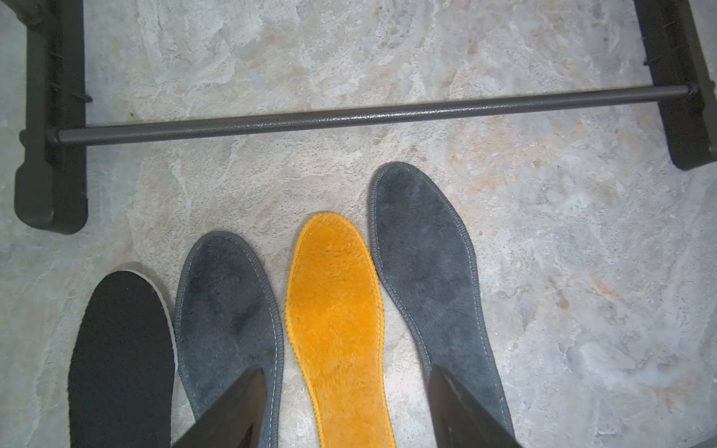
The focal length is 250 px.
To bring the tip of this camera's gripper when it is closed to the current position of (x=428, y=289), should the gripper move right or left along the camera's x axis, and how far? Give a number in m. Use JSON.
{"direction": "right", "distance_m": 0.068}

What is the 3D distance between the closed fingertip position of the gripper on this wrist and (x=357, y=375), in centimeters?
12.0

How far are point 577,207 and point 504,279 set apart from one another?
101 mm

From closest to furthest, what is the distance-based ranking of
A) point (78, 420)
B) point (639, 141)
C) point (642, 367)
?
point (78, 420) < point (642, 367) < point (639, 141)

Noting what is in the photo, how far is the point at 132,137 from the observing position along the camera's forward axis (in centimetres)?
20.7

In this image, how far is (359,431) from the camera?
0.198 meters

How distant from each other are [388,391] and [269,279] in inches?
5.23

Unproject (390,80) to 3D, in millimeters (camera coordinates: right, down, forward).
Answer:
(39, -138, 238)

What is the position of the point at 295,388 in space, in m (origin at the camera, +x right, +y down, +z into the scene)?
(-0.043, 0.116, 0.203)

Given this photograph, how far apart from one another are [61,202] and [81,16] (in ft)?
0.530

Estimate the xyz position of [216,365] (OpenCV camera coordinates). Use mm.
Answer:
(-101, 94, 192)

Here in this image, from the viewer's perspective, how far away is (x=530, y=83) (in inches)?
9.81

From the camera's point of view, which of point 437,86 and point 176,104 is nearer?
point 176,104

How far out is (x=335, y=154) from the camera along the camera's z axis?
0.743ft

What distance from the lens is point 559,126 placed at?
24.6 centimetres

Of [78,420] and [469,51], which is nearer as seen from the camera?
[78,420]

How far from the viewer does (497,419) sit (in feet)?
0.679

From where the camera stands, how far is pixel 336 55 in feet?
0.776

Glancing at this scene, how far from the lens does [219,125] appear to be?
0.700 ft

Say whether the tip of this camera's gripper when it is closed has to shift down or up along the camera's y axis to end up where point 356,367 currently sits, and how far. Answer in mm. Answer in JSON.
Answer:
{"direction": "down", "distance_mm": 50}

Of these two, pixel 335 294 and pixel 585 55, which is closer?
pixel 335 294

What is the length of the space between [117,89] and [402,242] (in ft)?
0.908

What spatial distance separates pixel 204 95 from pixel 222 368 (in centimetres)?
21.7

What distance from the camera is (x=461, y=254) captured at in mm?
220

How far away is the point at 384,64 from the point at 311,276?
19.8cm

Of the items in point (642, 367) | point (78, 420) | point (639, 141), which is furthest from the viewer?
point (639, 141)

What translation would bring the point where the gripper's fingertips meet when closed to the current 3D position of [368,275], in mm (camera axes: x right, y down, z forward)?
(16, -18, 115)
